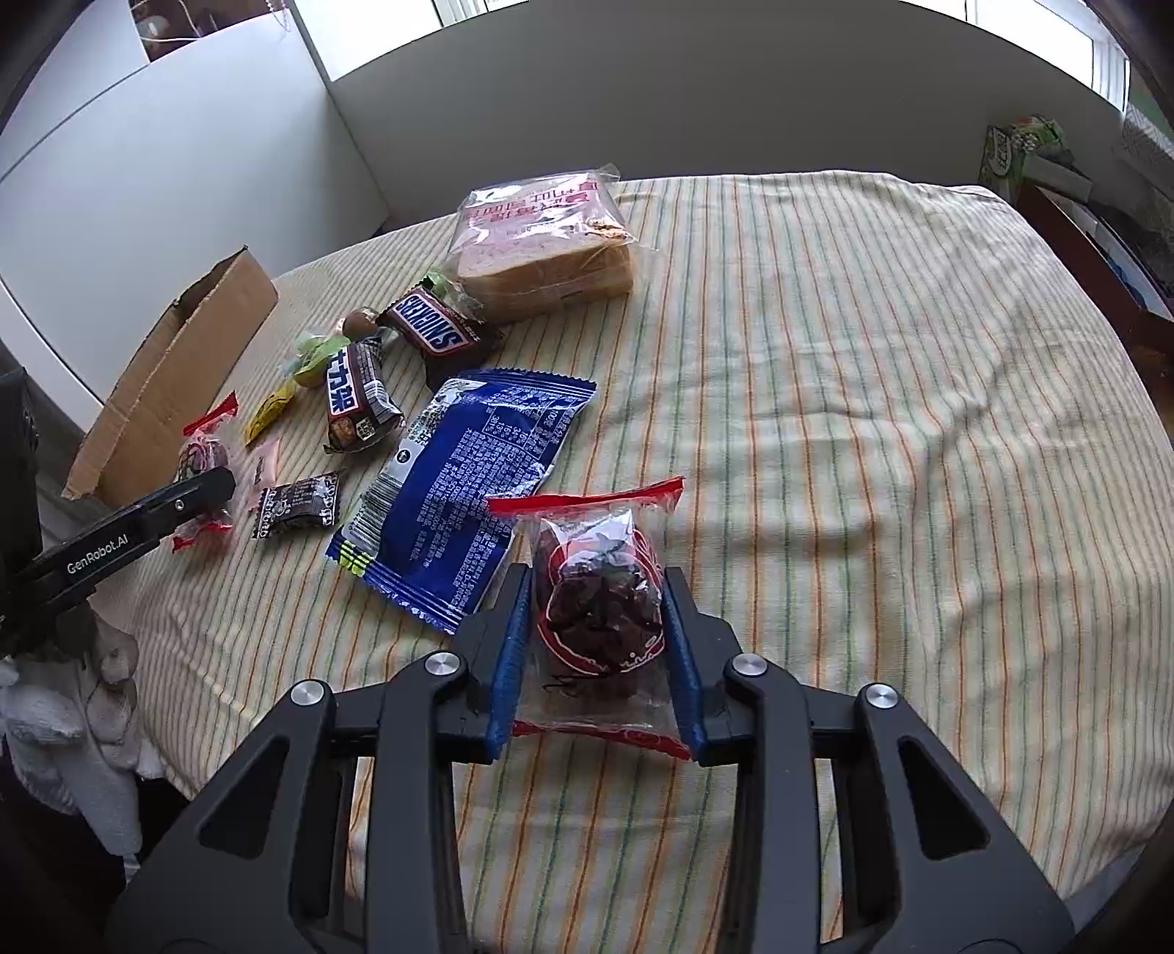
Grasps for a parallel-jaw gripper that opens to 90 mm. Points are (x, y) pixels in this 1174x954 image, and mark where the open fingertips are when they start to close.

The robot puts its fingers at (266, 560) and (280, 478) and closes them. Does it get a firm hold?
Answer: Yes

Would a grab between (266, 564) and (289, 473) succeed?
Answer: Yes

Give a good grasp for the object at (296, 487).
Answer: [[287, 567], [305, 458]]

